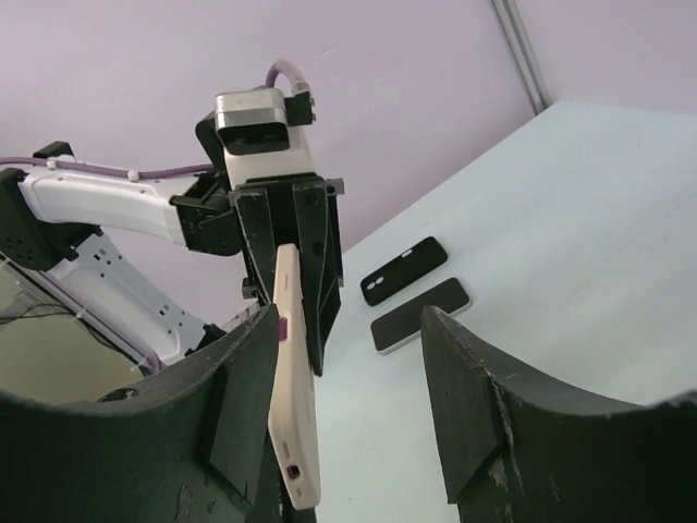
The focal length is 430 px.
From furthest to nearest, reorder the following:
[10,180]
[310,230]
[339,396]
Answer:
[339,396] > [10,180] > [310,230]

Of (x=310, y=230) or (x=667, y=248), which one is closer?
(x=310, y=230)

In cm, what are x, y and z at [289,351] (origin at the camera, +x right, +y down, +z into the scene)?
(-2.9, 3.9, 19.1)

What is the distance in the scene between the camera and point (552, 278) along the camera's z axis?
20.52 inches

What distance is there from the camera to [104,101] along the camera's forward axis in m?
0.726

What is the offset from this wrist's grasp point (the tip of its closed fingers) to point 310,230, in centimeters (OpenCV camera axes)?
(-2.7, -3.9, 13.6)

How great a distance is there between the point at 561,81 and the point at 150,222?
0.791m

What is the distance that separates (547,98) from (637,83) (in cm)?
25.6

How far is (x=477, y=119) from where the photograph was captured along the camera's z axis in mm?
892

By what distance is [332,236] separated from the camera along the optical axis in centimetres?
30.5

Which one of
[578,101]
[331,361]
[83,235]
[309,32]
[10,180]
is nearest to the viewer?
[10,180]

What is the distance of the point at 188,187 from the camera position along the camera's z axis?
1.319 feet

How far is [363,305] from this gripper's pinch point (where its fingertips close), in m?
0.561

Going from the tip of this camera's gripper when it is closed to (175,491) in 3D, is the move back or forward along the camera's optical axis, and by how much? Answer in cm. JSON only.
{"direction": "back", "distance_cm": 8.2}

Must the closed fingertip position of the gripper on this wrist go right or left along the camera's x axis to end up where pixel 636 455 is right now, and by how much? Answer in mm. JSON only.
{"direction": "right", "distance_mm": 29}

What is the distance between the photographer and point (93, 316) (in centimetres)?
86.4

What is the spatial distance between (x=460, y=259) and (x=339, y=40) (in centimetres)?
45.9

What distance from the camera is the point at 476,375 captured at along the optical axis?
85 mm

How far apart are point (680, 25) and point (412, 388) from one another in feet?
1.840

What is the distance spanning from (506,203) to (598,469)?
69.6 centimetres

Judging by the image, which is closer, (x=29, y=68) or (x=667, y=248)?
(x=667, y=248)

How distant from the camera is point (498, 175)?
779mm

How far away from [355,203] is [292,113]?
0.641m

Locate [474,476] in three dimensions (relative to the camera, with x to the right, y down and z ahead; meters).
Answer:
(0.025, 0.043, 0.086)

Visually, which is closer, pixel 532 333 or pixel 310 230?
pixel 310 230

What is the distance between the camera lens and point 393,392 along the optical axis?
528 millimetres

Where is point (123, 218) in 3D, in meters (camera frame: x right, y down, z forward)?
(-0.229, -0.045, 0.422)
